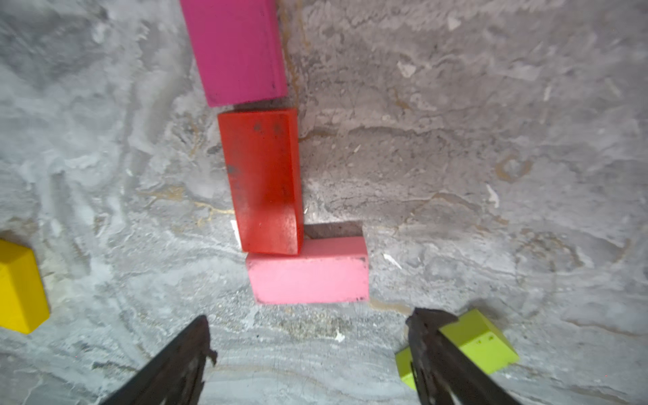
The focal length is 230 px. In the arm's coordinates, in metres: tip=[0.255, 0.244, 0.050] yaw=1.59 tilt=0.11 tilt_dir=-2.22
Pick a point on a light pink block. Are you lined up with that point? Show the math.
Light pink block: pixel (308, 276)
Where the gripper would land: (316, 290)
Offset right in the picture ≈ -0.004 m
Offset up in the picture ≈ 0.007 m
Picture right, in the arm's axes = (cos(yaw), sin(yaw)) = (cos(1.59), sin(1.59)) = (-0.019, 1.000)
Picture up, in the arm's axes = (-sin(yaw), cos(yaw)) = (-1.000, -0.019)
Move = offset right × picture right + offset up × picture up = -0.004 × (-0.019, 1.000) + 0.007 × (-1.000, -0.019) = (-0.007, -0.004) m
Goal = tip + move = (0.255, 0.244) + (-0.007, -0.004) = (0.248, 0.240) m
Distance to move = √((-0.007)² + (-0.004)²) = 0.008 m
Lined up (within 0.02 m)? 0.008 < 0.02, so yes
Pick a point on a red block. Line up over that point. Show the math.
Red block: pixel (262, 179)
Where the gripper would land: (316, 290)
Offset right in the picture ≈ -0.022 m
Offset up in the picture ≈ 0.054 m
Picture right, in the arm's axes = (cos(yaw), sin(yaw)) = (cos(1.59), sin(1.59)) = (-0.019, 1.000)
Picture up, in the arm's axes = (-sin(yaw), cos(yaw)) = (-1.000, -0.019)
Move = offset right × picture right + offset up × picture up = -0.022 × (-0.019, 1.000) + 0.054 × (-1.000, -0.019) = (-0.054, -0.023) m
Goal = tip + move = (0.255, 0.244) + (-0.054, -0.023) = (0.201, 0.221) m
Distance to move = √((-0.054)² + (-0.023)²) = 0.059 m
Already lined up (within 0.02 m)? 0.059 ≥ 0.02, so no
